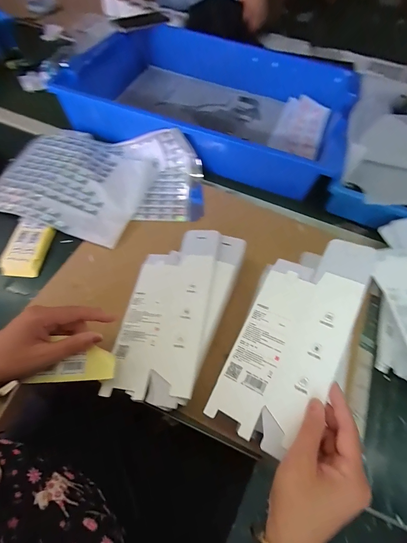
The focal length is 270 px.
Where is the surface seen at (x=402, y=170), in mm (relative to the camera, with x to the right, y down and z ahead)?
(371, -188, 505)

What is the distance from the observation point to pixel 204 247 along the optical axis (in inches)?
18.17

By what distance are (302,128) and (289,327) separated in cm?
61.4

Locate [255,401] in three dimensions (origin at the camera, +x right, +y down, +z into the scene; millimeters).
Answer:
(61, 153, 317)

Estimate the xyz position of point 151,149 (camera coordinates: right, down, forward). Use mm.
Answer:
(-120, -278, 636)

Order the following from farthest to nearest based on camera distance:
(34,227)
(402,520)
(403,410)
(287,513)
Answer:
(34,227), (403,410), (402,520), (287,513)

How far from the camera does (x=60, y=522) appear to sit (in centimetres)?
22.2

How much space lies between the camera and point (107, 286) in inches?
19.03

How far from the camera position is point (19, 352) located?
304 mm

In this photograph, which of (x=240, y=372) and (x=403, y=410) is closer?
(x=240, y=372)

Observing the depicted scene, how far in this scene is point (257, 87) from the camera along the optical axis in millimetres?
804

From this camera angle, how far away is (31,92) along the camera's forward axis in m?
0.799

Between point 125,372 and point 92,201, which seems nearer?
point 125,372

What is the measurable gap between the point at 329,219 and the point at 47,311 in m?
0.568

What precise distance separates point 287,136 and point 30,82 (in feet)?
2.437

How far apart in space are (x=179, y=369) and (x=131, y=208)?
0.341 metres

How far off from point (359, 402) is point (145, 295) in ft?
1.164

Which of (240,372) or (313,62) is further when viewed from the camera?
(313,62)

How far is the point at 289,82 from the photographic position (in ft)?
2.583

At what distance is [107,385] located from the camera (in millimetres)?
356

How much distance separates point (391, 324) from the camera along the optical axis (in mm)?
451

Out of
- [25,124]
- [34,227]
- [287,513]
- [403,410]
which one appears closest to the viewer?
[287,513]

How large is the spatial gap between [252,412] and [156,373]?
0.422 feet
